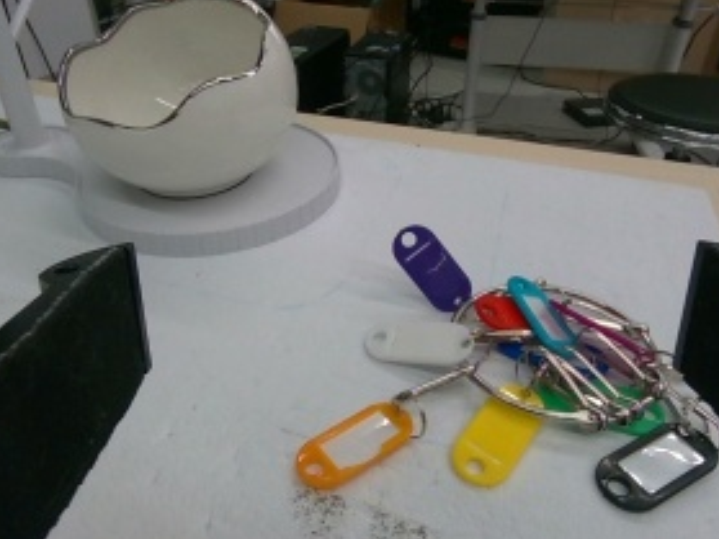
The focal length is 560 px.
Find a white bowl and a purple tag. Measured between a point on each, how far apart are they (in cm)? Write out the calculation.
White bowl: pixel (207, 109), depth ≈ 27.9 cm
Purple tag: pixel (423, 259), depth ≈ 26.2 cm
Offset across the image ≈ 12.9 cm
Depth offset = 27.9 - 26.2 = 1.7 cm
Total distance = sqrt(offset across the image^2 + depth offset^2) = sqrt(12.9^2 + 1.7^2) = 13.0 cm
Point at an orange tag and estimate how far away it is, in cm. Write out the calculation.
Position in the image: (364, 439)
Edge pixels: (300, 476), (407, 415)
Span in pixels = sqrt((407 - 300)^2 + (476 - 415)^2) = 123 px
Physical span ≈ 4.6 cm
Distance = focal length * physical span / span in pixels = 560 * 4.6 / 123 = 20.9 cm
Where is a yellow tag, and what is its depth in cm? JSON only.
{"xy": [501, 431], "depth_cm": 20.9}
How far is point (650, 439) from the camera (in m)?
0.20
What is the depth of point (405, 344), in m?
0.24
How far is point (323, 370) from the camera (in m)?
0.24
